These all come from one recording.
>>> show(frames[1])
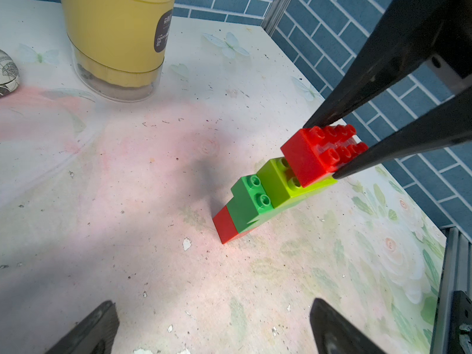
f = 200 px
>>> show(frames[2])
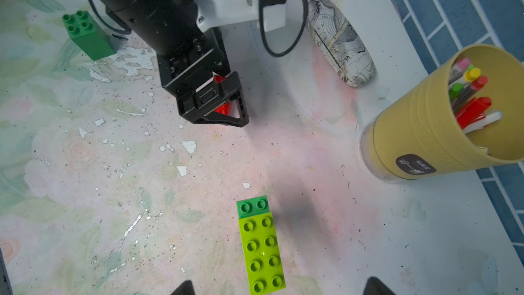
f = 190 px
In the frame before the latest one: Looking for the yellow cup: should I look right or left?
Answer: Left
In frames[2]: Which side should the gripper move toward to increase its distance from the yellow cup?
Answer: Left
